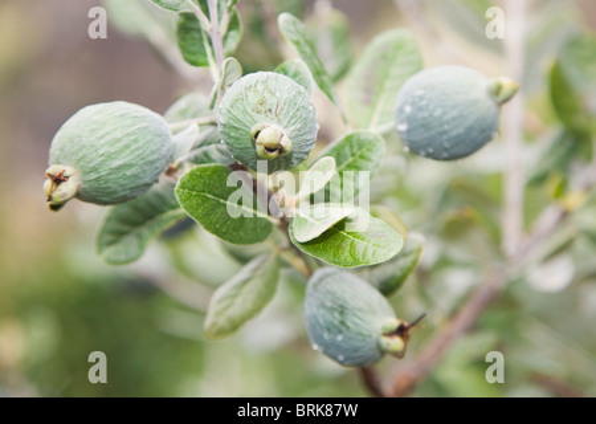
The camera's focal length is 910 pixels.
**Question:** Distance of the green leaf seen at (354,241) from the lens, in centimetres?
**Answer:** Somewhere near 31.5 cm.

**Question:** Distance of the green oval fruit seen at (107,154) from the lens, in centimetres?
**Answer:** Somewhere near 31.3 cm.

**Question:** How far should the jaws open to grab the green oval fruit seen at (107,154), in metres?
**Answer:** Maybe 0.035 m.

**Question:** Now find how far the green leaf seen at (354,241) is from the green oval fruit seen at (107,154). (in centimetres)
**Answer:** About 9.0 cm.

